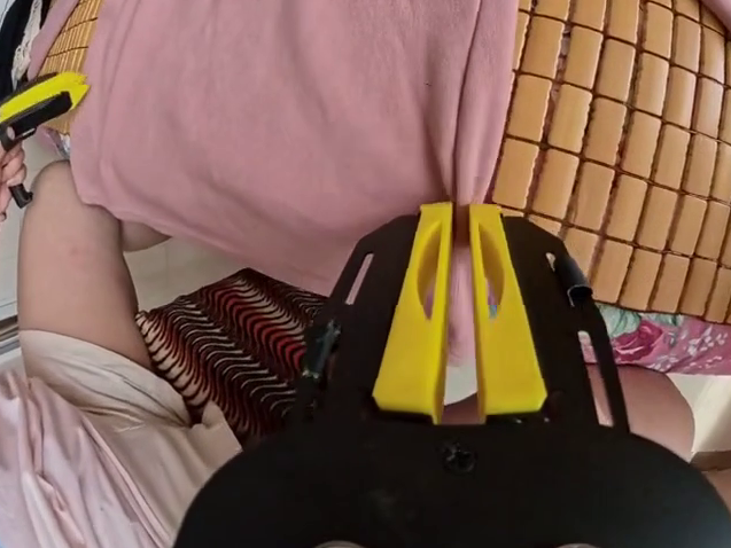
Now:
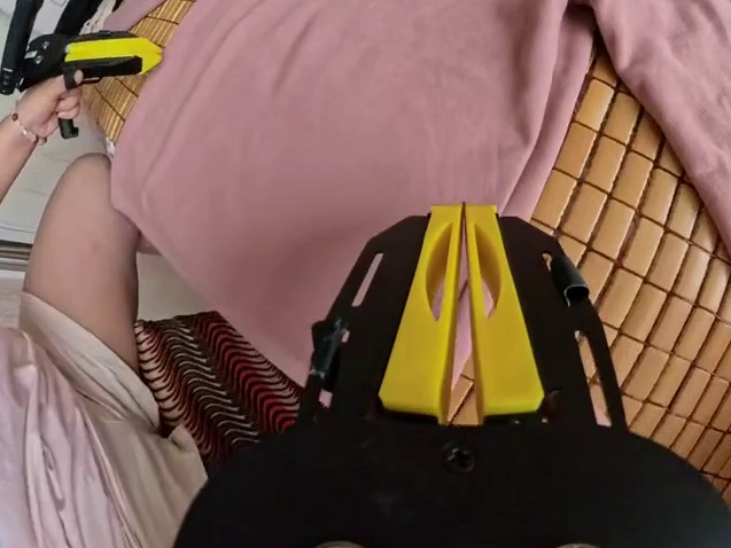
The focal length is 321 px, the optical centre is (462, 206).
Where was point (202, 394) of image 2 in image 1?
[225, 367]
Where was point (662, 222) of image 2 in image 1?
[661, 6]
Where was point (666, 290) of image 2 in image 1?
[686, 72]
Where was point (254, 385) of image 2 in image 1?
[277, 341]
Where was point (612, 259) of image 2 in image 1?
[622, 45]
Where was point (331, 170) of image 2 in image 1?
[295, 34]
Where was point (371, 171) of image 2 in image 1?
[339, 18]
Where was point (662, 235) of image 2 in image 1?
[665, 18]
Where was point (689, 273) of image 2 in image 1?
[703, 53]
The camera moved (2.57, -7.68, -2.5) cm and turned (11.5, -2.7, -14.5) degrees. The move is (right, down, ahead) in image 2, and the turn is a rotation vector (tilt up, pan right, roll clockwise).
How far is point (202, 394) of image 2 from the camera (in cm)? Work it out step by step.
Same point in image 1: (225, 367)
Lens distortion: too large to triangulate
Depth ~ 29.8 cm
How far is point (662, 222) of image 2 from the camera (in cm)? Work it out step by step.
Same point in image 1: (661, 6)
Lens distortion: too large to triangulate
Depth ~ 21.5 cm
